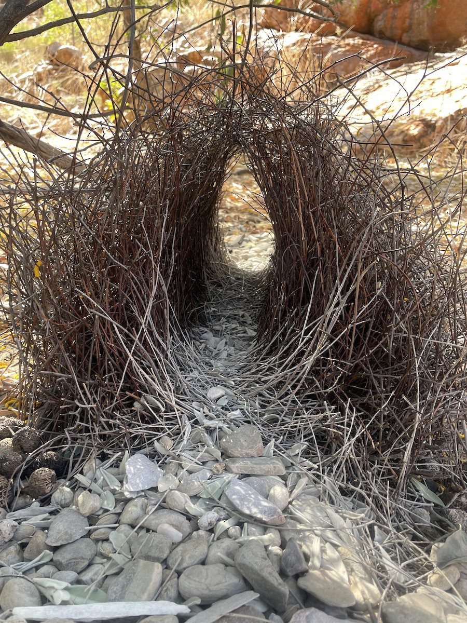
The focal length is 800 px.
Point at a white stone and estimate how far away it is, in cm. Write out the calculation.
Location: (141, 473)
Opposite edges: (127, 458), (153, 486)
Apparent size = √((153 - 127)² + (486 - 458)²) = 38 px
Real size ≈ 3.1 cm
Depth = focal length · real size / apparent size = 800 · 3.1 / 38 = 65.3 cm
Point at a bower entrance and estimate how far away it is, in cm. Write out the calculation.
Location: (245, 219)
Opposite edges: (236, 158), (255, 271)
Apparent size = √((255 - 236)² + (271 - 158)²) = 115 px
Real size ≈ 22.5 cm
Depth = focal length · real size / apparent size = 800 · 22.5 / 115 = 156.5 cm
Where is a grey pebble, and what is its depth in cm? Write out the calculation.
Location: (262, 574)
Opposite edges: (242, 545), (284, 609)
Apparent size = √((284 - 242)² + (609 - 545)²) = 77 px
Real size ≈ 5.4 cm
Depth = focal length · real size / apparent size = 800 · 5.4 / 77 = 56.1 cm
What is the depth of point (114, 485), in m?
0.652
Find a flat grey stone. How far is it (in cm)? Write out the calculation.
Location: (209, 583)
Opposite edges: (178, 582), (244, 583)
Apparent size = √((244 - 178)² + (583 - 582)²) = 66 px
Real size ≈ 4.7 cm
Depth = focal length · real size / apparent size = 800 · 4.7 / 66 = 57.0 cm
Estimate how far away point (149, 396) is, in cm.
71.6
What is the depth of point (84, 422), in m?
0.698
